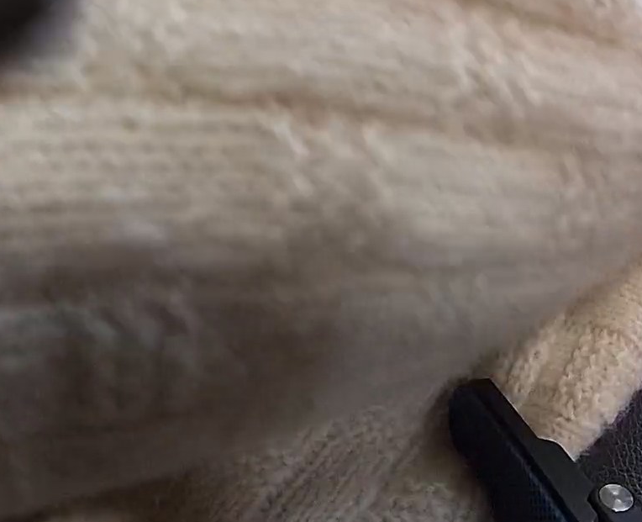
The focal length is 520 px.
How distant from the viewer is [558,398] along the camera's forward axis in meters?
0.099

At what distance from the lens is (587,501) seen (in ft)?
0.245

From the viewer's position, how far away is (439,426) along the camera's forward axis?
102mm

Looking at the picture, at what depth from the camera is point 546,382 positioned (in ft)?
0.336

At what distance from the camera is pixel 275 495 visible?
89 millimetres

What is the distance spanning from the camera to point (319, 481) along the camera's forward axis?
91 millimetres

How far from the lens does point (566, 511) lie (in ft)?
0.236

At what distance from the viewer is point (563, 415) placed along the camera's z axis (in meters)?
0.098

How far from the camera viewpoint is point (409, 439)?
0.098m
